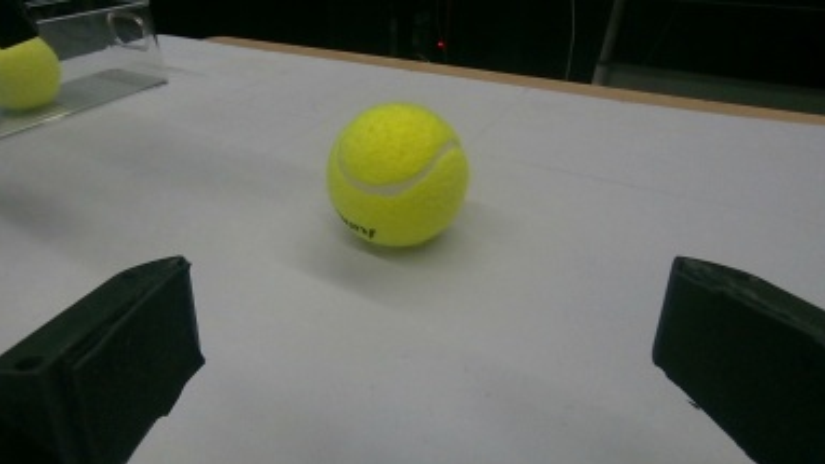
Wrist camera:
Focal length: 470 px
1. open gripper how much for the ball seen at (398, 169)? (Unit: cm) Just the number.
6.1
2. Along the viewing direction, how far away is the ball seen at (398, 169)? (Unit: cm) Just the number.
19.2
